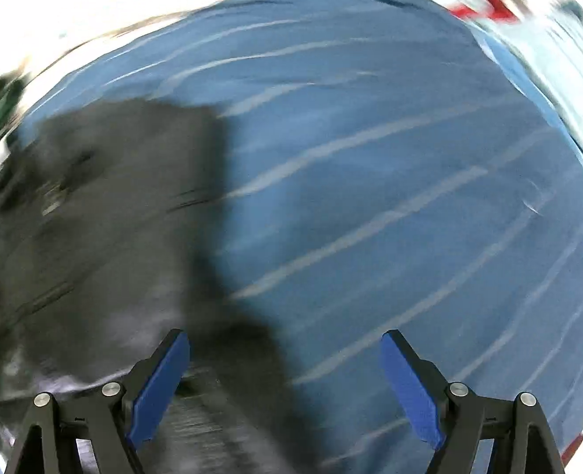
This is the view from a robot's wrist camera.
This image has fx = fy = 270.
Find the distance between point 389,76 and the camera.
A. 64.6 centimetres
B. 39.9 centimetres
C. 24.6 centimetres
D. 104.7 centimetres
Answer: C
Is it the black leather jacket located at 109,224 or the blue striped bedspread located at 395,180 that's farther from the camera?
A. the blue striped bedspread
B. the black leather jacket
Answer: A
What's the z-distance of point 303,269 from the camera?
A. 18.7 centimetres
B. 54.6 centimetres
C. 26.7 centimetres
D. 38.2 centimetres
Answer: A
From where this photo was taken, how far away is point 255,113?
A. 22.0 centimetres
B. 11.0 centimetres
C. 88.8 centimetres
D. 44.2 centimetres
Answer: A
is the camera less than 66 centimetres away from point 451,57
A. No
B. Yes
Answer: B
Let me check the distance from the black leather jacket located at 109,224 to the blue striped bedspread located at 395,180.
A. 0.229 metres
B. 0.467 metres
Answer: A
